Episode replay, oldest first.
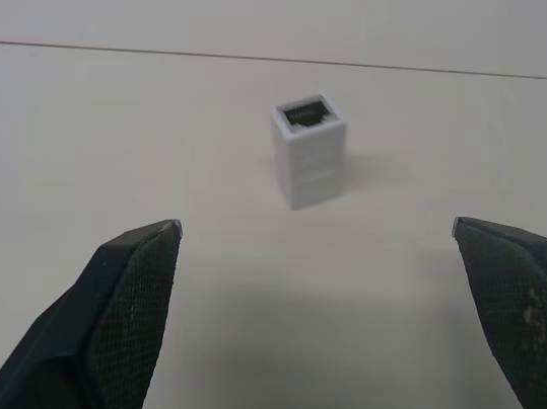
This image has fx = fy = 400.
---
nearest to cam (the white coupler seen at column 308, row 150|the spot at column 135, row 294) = spot at column 135, row 294
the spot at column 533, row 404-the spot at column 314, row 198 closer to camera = spot at column 533, row 404
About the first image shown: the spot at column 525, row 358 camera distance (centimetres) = 7.1
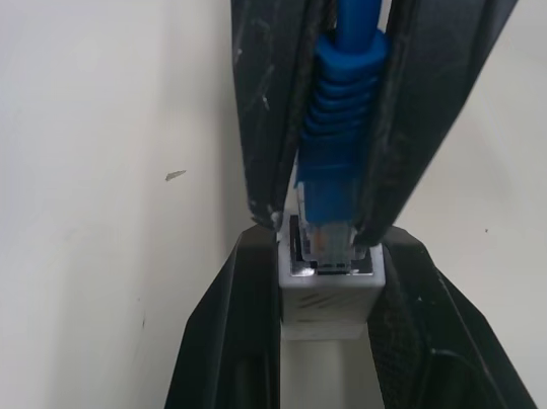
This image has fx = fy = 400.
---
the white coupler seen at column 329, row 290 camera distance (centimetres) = 7.4
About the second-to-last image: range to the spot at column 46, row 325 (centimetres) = 6.0
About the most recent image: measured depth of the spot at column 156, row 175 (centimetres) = 12.9
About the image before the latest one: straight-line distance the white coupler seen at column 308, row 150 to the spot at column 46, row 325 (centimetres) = 8.9
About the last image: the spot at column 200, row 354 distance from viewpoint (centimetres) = 6.2
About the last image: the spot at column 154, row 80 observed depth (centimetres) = 14.9
